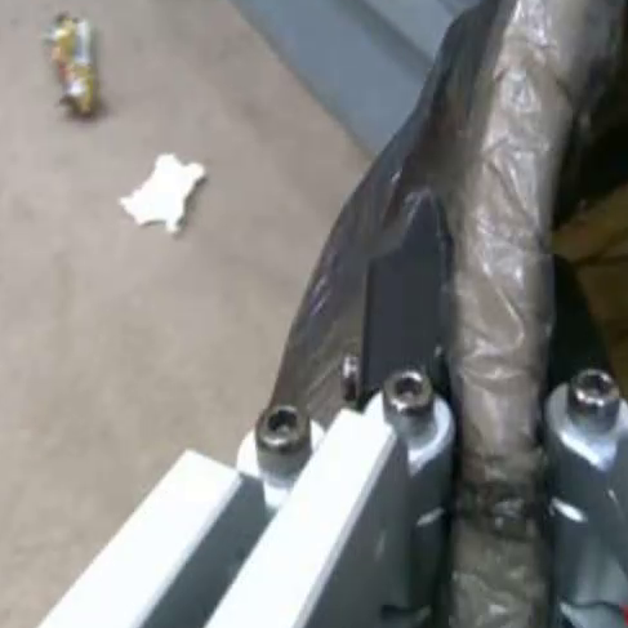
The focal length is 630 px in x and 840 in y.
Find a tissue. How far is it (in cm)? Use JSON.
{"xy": [165, 191], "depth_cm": 80.5}
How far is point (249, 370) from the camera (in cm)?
66.5
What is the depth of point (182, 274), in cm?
73.3
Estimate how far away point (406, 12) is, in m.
0.723
